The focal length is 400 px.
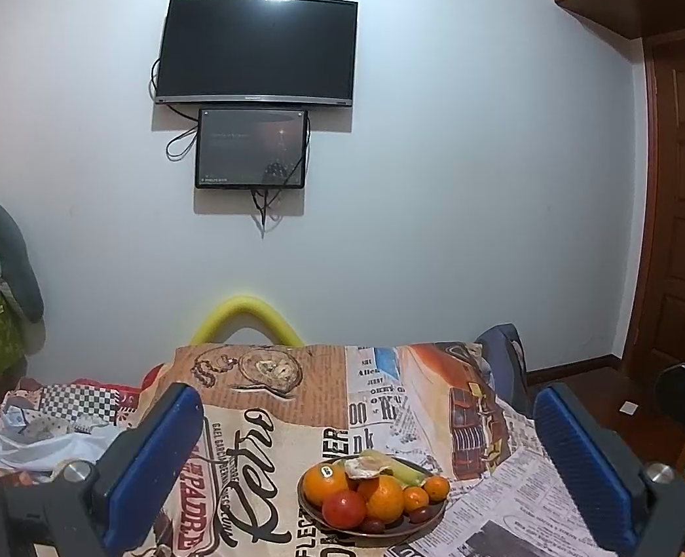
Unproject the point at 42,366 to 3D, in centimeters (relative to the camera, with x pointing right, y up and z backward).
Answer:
(-130.8, -38.4, -136.6)

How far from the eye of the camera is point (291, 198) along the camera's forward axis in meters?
1.467

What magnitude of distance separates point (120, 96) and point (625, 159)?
2.468m

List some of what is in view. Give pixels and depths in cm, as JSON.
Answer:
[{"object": "dark bag", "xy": [504, 367], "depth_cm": 154.6}, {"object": "dark plate", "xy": [417, 527], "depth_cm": 40.0}, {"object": "newspaper-print cloth", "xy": [252, 518], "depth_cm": 42.8}, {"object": "red tomato", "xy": [344, 508], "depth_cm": 39.7}]

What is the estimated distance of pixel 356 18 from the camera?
1.296m

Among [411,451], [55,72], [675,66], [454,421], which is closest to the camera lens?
[411,451]

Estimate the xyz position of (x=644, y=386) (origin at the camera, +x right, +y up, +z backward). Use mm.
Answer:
(1694, -628, -1759)

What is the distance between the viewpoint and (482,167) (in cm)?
159.8

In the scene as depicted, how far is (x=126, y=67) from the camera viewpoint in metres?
1.214

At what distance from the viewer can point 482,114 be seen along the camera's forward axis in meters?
1.547

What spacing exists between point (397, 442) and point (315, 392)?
0.634 ft

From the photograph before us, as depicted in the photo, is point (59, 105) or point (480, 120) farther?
point (480, 120)

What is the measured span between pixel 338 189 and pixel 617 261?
1.637 meters

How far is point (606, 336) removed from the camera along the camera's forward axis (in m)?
2.021

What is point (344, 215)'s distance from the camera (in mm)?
1522

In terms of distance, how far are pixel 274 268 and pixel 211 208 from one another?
0.326 meters

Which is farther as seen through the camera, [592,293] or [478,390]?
[592,293]

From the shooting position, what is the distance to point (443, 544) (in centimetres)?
39.2
